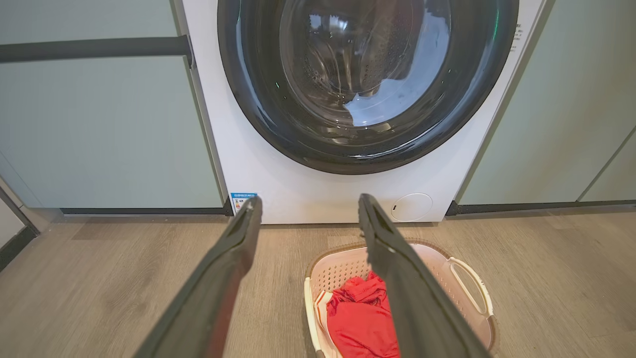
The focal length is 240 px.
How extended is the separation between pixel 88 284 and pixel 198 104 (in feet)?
1.748

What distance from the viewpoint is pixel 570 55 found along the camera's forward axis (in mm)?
462

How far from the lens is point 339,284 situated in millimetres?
537

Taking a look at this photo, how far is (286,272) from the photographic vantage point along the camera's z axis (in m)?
0.612

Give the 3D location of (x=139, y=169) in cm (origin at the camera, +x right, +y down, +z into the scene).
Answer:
(-42.6, -0.2, 57.7)

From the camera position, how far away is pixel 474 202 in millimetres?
696

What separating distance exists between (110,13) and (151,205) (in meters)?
0.463

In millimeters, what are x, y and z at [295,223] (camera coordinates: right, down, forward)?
(-61, 150, 704)

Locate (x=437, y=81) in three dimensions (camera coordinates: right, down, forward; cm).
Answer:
(22.2, -16.6, 44.9)

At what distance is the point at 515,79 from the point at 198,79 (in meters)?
0.628

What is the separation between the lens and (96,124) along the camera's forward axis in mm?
500

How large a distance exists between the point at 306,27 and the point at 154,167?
1.525ft

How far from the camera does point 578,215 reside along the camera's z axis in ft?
2.614

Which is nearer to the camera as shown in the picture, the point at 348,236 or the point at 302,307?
the point at 302,307

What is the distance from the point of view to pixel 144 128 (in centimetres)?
51.0

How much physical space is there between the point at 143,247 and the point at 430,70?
32.57 inches

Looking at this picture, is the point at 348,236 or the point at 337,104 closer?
the point at 337,104

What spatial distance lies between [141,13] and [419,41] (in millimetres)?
469

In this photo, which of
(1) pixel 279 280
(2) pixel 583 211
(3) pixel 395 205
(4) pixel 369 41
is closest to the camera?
(4) pixel 369 41

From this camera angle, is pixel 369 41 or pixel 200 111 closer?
pixel 369 41

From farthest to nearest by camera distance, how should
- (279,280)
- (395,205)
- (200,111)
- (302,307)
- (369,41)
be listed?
(395,205), (279,280), (302,307), (200,111), (369,41)

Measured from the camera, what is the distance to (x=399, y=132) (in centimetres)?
49.9

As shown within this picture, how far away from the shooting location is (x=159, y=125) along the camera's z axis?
50.7cm
